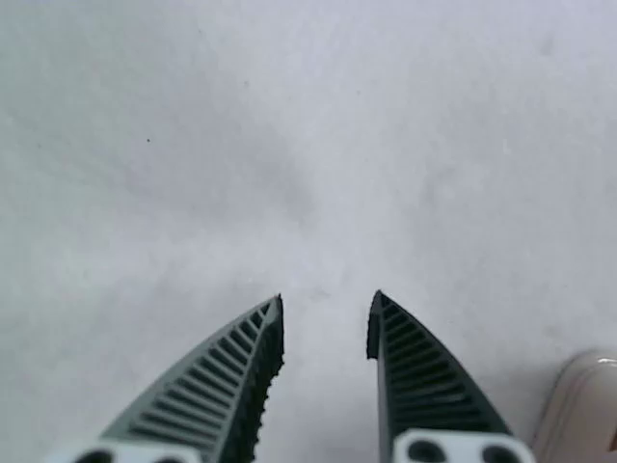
Q: Determine the distance from point (587, 252) to the bare table at (290, 116).
a. 7 inches
b. 5 inches
c. 14 inches
d. 10 inches
A: b. 5 inches
Q: Quick check: how far is point (524, 423) from point (549, 289)?
a. 1 inch
b. 2 inches
A: b. 2 inches
Q: Next, the distance between point (61, 162) and point (382, 72).
a. 4 inches
b. 3 inches
A: a. 4 inches
Q: How far does point (549, 289) lie from the point of view of this shot?
a. 4 inches
b. 6 inches
A: b. 6 inches
